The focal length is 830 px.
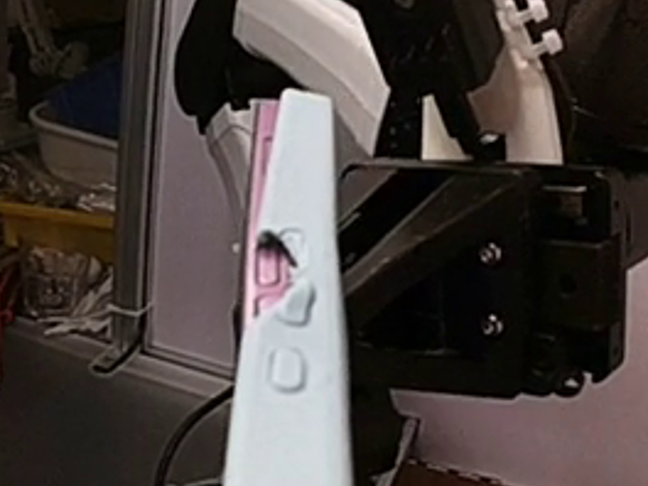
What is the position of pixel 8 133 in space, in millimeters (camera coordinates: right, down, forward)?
(-486, -167, 1216)

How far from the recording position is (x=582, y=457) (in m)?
0.718

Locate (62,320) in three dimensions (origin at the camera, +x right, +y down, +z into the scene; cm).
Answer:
(-27.1, 8.2, 83.7)

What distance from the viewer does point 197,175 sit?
749 millimetres

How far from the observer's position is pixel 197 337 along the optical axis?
797 mm

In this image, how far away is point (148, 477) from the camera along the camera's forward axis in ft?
2.079

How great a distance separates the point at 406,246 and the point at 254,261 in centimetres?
10.9

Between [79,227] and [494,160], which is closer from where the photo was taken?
[494,160]

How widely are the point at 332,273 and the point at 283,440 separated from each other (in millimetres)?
34

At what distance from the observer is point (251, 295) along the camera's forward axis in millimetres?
101

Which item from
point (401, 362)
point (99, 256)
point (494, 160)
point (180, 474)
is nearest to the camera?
point (401, 362)

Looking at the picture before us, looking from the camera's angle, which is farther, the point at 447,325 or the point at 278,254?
the point at 447,325

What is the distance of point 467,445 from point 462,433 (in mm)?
13

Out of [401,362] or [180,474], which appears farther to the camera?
[180,474]

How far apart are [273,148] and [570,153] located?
18.7 centimetres

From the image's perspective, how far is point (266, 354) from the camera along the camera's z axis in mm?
87

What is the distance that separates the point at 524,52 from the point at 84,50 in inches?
43.88

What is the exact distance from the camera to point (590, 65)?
28.3cm

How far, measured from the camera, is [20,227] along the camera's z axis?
37.29 inches

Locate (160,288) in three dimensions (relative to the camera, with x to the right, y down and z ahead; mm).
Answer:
(-157, 44, 794)

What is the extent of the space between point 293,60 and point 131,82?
301mm

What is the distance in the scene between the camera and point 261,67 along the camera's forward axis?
54.3 centimetres

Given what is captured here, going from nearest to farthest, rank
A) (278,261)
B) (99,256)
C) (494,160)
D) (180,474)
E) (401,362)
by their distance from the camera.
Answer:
1. (278,261)
2. (401,362)
3. (494,160)
4. (180,474)
5. (99,256)
